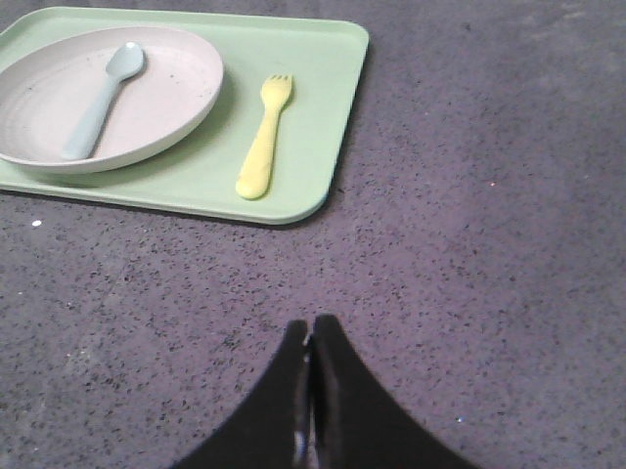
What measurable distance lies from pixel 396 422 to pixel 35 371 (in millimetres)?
255

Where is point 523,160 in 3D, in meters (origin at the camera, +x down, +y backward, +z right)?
(-0.046, -0.356, 0.157)

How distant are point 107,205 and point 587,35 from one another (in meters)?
0.465

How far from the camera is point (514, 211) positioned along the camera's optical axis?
0.323 m

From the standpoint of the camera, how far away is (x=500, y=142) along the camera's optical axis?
0.372 m

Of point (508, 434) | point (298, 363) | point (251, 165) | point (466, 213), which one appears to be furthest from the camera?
point (251, 165)

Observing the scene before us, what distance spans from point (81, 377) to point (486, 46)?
43.9 cm

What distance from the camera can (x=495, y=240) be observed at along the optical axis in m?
0.307

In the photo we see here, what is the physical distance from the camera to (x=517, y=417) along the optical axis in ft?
0.771

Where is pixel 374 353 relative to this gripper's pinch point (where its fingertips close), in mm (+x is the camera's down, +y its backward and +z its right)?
(38, -144, 32)

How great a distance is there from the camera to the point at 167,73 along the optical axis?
44.8 centimetres

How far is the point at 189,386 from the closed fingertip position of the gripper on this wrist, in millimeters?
161

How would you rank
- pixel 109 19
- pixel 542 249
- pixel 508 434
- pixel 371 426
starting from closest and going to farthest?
pixel 371 426 < pixel 508 434 < pixel 542 249 < pixel 109 19

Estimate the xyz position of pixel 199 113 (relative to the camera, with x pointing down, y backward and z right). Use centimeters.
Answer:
(-8.2, -36.3, -8.3)

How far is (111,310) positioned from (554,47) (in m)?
0.447

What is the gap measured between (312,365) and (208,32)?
0.484m

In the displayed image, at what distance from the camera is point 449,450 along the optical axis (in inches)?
2.52

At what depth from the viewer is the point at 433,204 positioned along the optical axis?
331 mm

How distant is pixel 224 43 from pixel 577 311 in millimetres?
396

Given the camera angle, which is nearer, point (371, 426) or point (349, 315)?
point (371, 426)

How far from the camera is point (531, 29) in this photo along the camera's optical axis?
0.484m

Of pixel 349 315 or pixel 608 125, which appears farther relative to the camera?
pixel 608 125

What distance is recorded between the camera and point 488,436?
23.0 cm

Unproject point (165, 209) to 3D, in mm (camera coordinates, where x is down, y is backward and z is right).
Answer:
(-9, -327, -98)

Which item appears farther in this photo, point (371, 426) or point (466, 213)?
point (466, 213)

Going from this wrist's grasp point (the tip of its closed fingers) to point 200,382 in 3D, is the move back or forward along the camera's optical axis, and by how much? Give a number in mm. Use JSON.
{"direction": "forward", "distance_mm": 138}

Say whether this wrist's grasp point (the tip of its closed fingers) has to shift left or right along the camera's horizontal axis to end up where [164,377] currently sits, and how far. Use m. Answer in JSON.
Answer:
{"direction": "left", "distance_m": 0.080}
